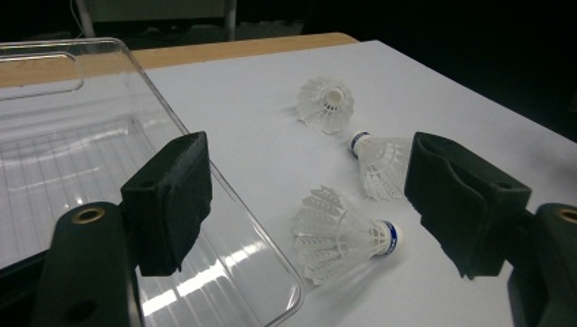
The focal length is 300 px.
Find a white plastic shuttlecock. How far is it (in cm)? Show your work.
Location: (325, 97)
Opposite edges: (305, 84), (345, 124)
Span in the image = sqrt((345 - 305)^2 + (124 - 84)^2) = 57 px
True span: about 6.3 cm
Distance from the camera = focal length * true span / span in the image = 300 * 6.3 / 57 = 33.2 cm
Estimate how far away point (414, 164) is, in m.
0.097
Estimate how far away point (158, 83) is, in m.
0.354
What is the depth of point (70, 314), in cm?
4.8
